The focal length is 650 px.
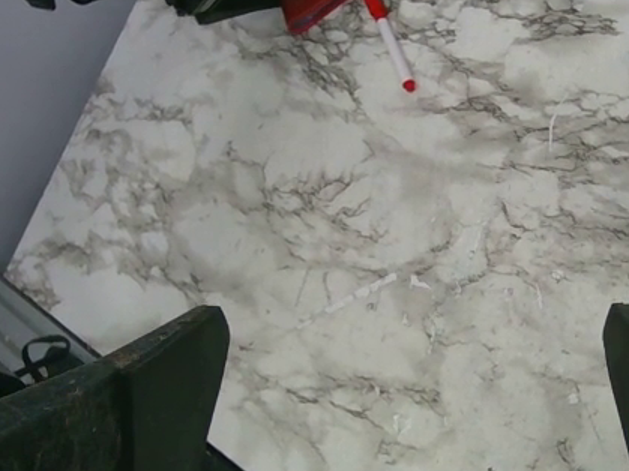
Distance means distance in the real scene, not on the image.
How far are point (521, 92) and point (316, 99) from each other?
0.601 feet

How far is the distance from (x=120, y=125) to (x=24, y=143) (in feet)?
0.457

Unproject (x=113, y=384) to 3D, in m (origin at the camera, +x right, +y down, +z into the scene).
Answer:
(-0.029, 0.022, 0.105)

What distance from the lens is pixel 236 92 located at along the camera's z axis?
609 mm

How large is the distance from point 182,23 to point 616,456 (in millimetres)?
576

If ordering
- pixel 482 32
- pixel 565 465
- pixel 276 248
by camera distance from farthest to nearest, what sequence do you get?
pixel 276 248, pixel 482 32, pixel 565 465

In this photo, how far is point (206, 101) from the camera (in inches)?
24.90

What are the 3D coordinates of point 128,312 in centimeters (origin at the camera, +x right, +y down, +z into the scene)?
(-16.0, 6.9, 61.9)

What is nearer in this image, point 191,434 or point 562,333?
point 191,434

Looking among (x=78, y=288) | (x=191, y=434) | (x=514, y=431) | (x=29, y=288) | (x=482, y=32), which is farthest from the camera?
(x=29, y=288)

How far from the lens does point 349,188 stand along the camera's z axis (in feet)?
1.626

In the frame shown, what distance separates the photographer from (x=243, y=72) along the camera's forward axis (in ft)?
2.006

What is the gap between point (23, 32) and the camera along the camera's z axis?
0.744 metres

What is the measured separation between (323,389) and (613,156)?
250mm

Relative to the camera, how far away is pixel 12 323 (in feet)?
2.394

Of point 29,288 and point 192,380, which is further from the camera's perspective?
point 29,288

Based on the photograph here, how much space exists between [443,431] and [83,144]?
518 mm

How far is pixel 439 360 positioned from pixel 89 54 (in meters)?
0.577

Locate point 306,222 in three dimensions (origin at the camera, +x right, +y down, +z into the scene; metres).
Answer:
(-0.004, -0.010, 0.514)

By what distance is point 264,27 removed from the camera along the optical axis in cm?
61.0

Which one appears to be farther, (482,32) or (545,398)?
(482,32)

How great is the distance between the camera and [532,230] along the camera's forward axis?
0.391 m

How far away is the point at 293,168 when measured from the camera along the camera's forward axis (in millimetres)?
538
